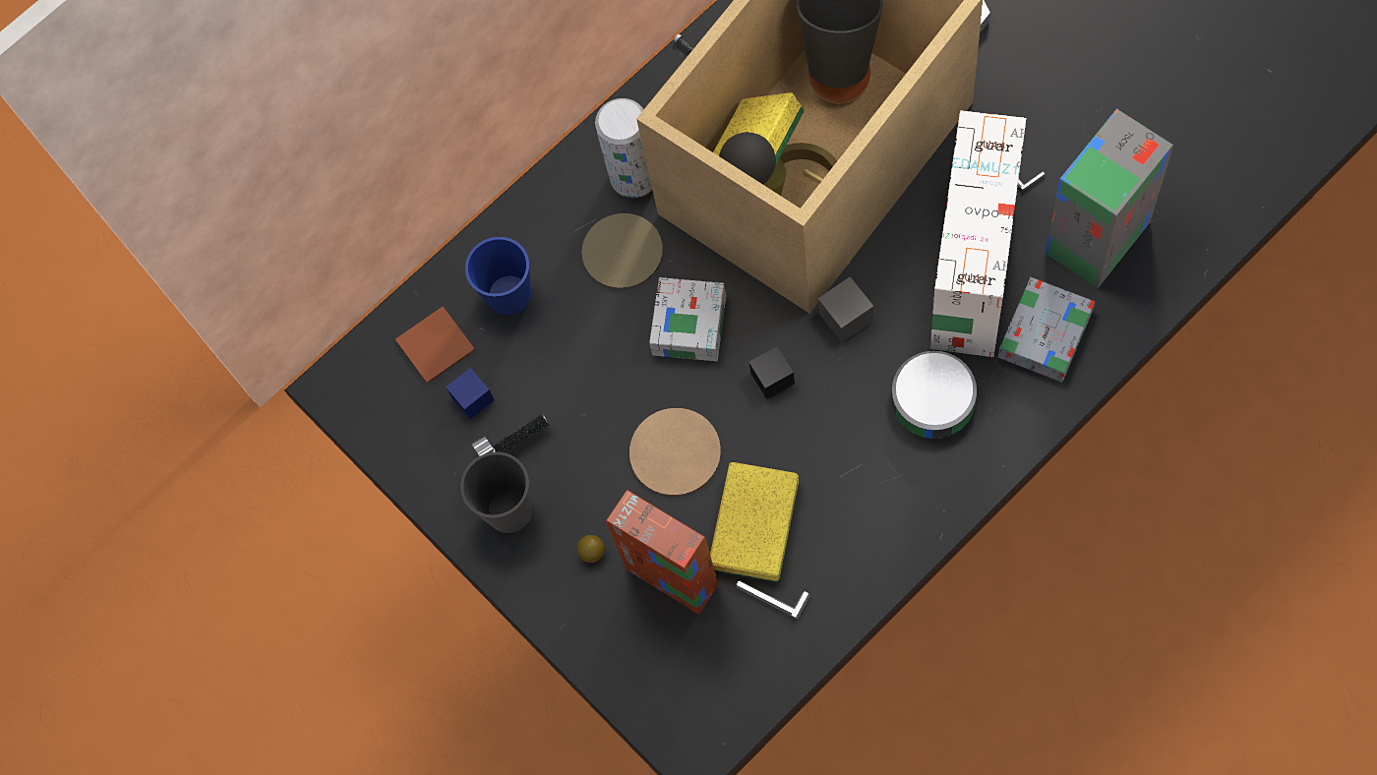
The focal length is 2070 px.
I'd like to know the distance between the point at (1301, 229) and the tile at (435, 344). (in metres) Tell me briefly.
Estimated: 1.28 m.
Kindly provide the distance between the bolt at (511, 439) and the can at (933, 394). (in metres) Answer in a sentence.
That's roughly 0.43 m.
Quick one: depth of the can at (933, 394)? (in metres) Answer in a sentence.
The depth is 2.08 m.
What's the z-distance of the coaster at (675, 451) from the camera? (in metres) Answer in a sentence.
It's 2.12 m away.
